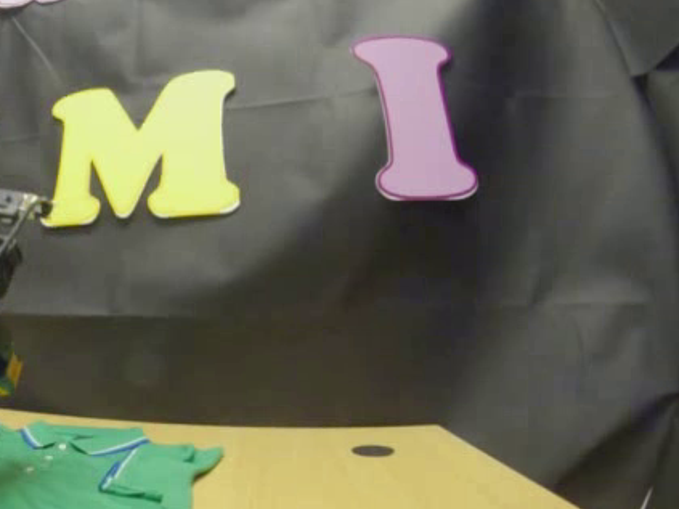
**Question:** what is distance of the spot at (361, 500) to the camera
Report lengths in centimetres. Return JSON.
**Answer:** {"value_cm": 44.9}

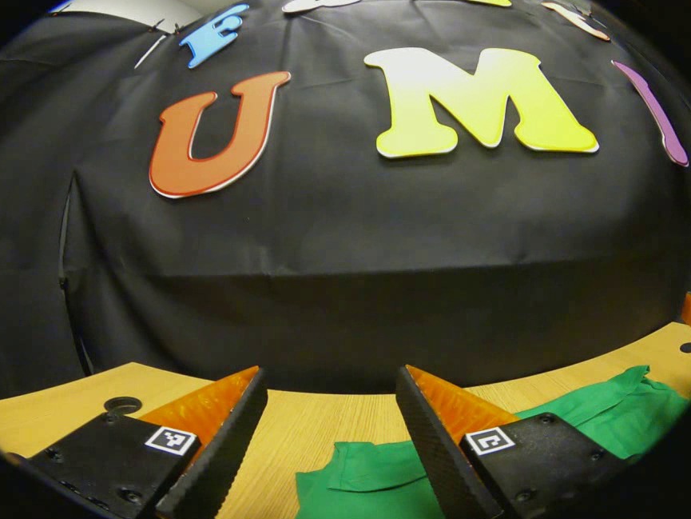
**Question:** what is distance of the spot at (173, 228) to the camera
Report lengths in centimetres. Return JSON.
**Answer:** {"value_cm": 34.7}

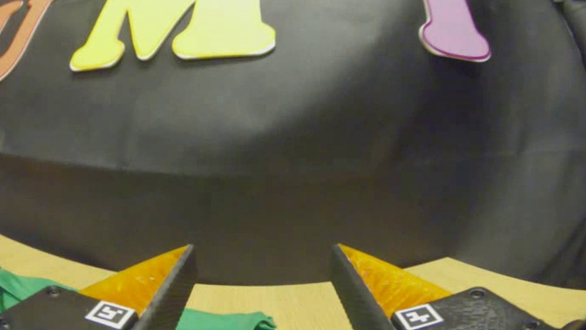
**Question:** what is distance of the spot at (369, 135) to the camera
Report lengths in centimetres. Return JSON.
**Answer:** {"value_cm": 33.8}

